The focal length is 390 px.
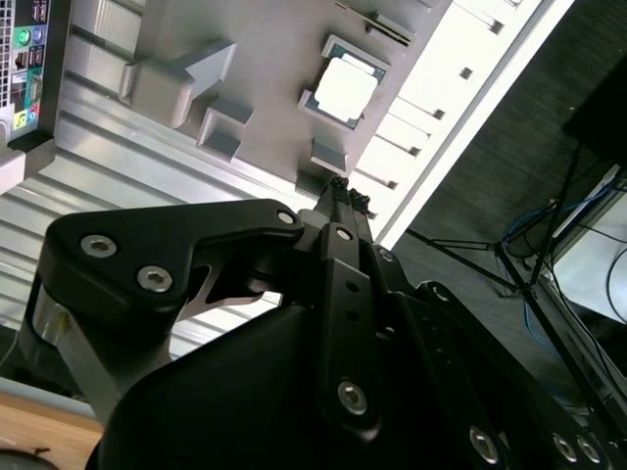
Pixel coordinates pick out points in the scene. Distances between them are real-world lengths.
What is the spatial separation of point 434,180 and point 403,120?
0.228 feet

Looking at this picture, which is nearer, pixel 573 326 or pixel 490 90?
pixel 490 90

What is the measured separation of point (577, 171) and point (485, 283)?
504 millimetres

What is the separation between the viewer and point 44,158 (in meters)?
0.359

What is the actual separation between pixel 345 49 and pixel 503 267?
1.243 meters

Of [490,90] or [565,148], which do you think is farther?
[565,148]

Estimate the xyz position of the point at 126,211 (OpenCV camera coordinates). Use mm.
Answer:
(-41, -5, 85)

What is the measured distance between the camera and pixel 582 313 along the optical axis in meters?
1.480

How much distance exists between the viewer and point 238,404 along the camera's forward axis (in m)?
0.061

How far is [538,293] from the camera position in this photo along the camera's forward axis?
1.048m

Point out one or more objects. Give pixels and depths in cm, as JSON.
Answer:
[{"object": "cpu", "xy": [347, 87], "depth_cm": 32.1}]

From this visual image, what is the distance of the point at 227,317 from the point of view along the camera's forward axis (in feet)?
1.609

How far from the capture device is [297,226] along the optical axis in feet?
0.368

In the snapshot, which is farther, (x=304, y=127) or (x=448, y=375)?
(x=304, y=127)

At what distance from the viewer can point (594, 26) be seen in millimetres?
1031

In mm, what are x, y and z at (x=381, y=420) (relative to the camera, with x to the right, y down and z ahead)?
(11, 31, 63)

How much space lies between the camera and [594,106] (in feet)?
3.694

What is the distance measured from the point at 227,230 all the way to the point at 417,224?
1359mm
